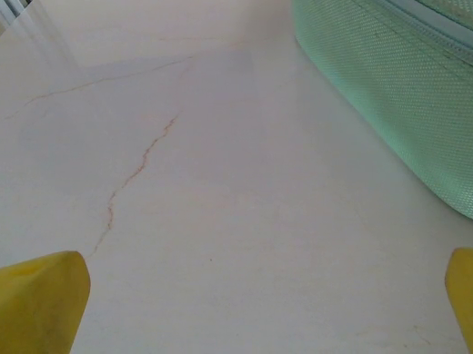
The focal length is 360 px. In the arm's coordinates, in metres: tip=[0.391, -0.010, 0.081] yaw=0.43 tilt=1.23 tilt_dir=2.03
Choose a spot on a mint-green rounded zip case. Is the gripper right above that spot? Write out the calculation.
Mint-green rounded zip case: at (423, 82)
Spot straight below the gripper: (284, 341)
Offset right in the image: about 0.065 m
Offset up in the image: about 0.077 m
Image right, in the arm's axes = (cos(yaw), sin(yaw)) = (cos(0.43), sin(0.43)) = (0.909, 0.417)
Image up, in the arm's axes = (-sin(yaw), cos(yaw)) = (-0.417, 0.909)
Move = offset right * image right + offset up * image up = 0.065 * (0.909, 0.417) + 0.077 * (-0.417, 0.909) = (0.027, 0.097) m
New position = tip + move = (0.391, -0.010) + (0.027, 0.097) = (0.418, 0.087) m
Length of the move = sqrt(0.027^2 + 0.097^2) = 0.101 m
Lined up (within 0.02 m)? 0.101 >= 0.02, so no
